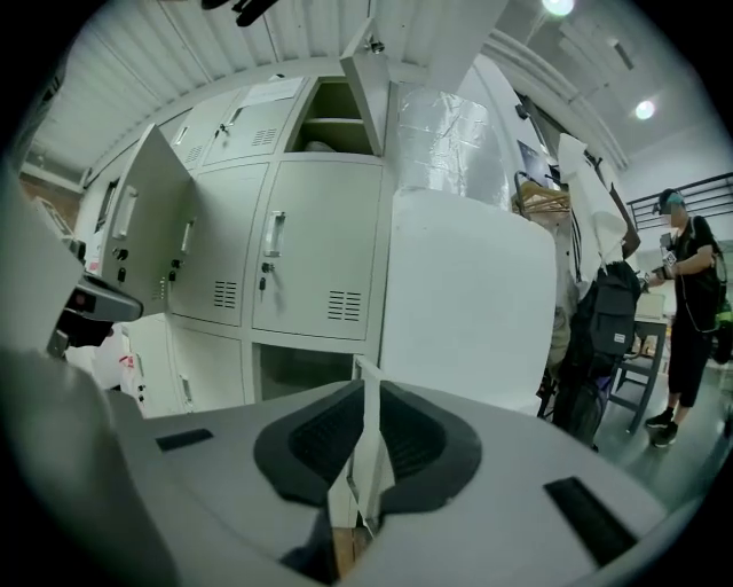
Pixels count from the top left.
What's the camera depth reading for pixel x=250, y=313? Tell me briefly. Close to 35.0 cm.
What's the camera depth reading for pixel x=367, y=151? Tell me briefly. Close to 54.4 cm.
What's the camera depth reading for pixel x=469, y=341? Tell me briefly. Close to 33.7 cm.
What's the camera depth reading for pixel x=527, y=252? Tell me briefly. Close to 34.3 cm.
